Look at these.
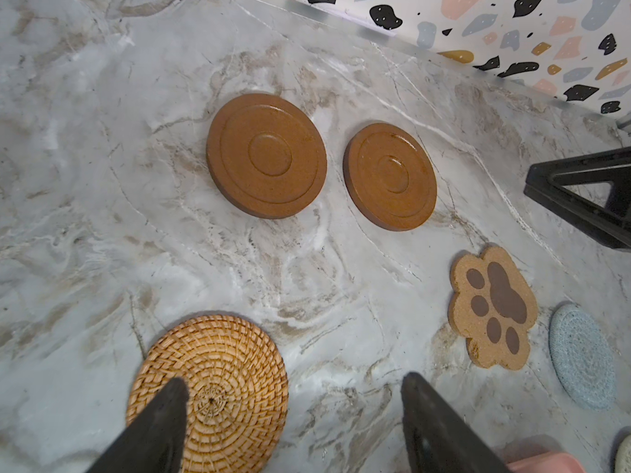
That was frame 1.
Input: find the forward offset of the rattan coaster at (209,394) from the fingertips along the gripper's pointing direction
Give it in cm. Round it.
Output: I'd say 7 cm.
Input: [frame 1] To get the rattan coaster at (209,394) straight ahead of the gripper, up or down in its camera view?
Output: Shift down, then it points at the rattan coaster at (209,394).
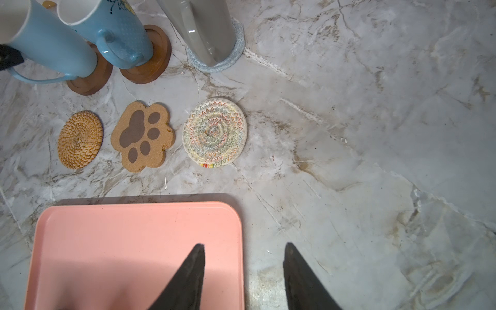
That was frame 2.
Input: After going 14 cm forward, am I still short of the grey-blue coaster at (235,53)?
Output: Yes.
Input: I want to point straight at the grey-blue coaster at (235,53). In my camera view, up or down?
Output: Shift up, then it points at the grey-blue coaster at (235,53).
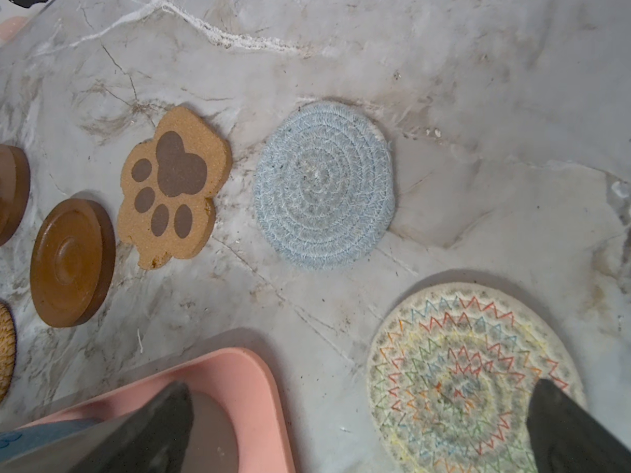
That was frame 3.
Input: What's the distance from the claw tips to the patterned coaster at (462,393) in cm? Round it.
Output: The fingertips are 11 cm from the patterned coaster at (462,393).
